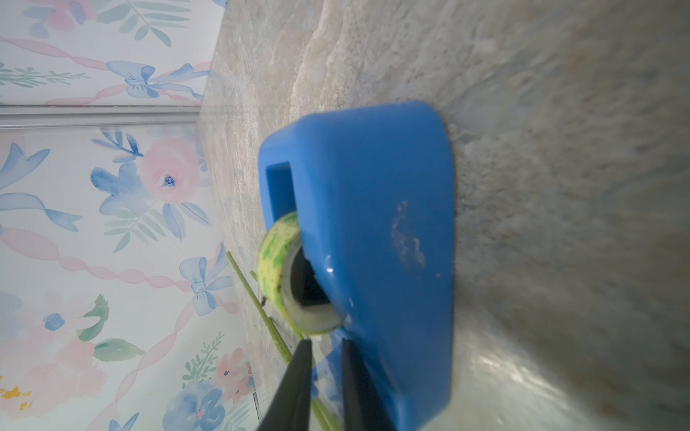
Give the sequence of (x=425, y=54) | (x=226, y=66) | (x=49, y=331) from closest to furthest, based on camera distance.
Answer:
(x=425, y=54)
(x=226, y=66)
(x=49, y=331)

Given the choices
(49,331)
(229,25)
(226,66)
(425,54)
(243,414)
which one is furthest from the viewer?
(243,414)

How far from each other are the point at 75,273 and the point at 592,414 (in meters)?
0.73

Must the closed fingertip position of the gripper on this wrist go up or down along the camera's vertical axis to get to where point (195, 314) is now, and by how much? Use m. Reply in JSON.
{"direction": "down", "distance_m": 0.180}

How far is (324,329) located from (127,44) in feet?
1.39

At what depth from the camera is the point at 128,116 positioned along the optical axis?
49.6 cm

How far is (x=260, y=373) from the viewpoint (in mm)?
517

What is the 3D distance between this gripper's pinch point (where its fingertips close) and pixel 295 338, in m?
0.19

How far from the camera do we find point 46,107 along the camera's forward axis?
1.417 ft

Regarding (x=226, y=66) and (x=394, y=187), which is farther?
(x=226, y=66)

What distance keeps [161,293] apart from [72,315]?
151 millimetres

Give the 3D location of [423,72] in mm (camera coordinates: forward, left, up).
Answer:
(82, -32, 46)

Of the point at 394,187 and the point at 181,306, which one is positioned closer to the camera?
the point at 394,187

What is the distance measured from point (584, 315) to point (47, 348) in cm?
77.0

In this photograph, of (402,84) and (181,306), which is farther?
(181,306)

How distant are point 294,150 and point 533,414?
0.345 ft

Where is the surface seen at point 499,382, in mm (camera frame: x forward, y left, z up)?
(82, -58, -53)

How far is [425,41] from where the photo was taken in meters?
0.08

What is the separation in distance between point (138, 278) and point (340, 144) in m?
0.67

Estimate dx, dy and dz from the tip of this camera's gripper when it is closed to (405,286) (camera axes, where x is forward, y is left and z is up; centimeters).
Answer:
(-1.8, -2.4, 3.0)

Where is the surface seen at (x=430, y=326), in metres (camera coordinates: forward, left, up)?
(0.086, -0.036, -0.037)

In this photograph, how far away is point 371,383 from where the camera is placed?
0.07m

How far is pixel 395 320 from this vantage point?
0.08m

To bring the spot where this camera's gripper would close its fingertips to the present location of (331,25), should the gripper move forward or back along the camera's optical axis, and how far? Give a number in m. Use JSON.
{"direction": "forward", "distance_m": 0.019}

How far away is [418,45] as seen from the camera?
0.08 metres

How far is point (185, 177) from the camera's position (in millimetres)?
583

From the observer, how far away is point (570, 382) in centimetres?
6.5
